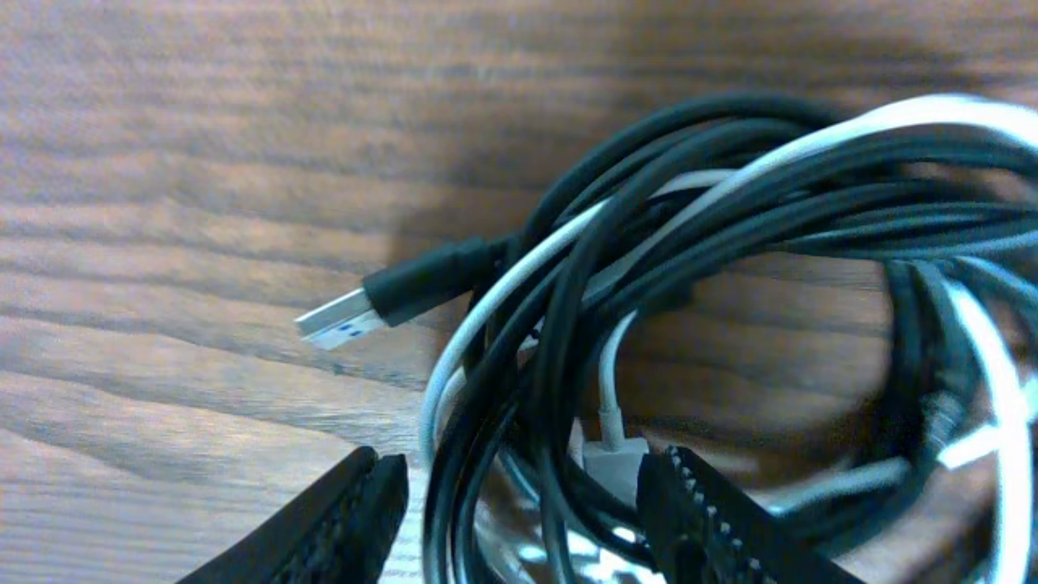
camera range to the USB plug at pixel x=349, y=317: 11 centimetres.
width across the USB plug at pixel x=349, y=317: 1 centimetre.
